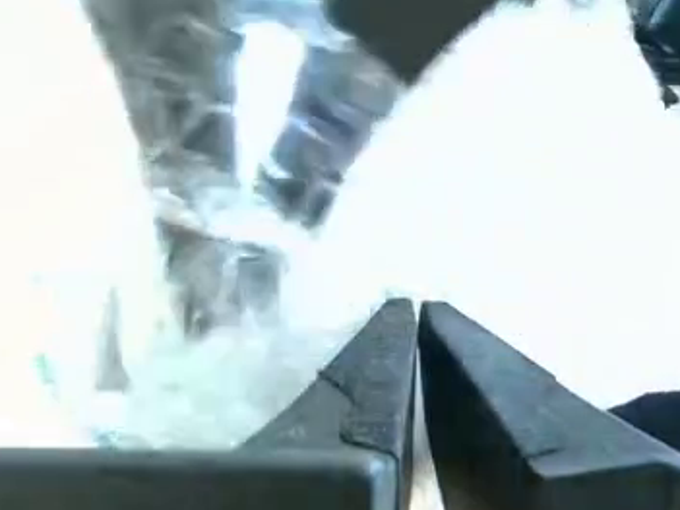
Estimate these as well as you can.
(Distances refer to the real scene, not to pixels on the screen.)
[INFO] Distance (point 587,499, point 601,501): 2mm
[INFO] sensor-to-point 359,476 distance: 36mm
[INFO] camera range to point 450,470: 84mm
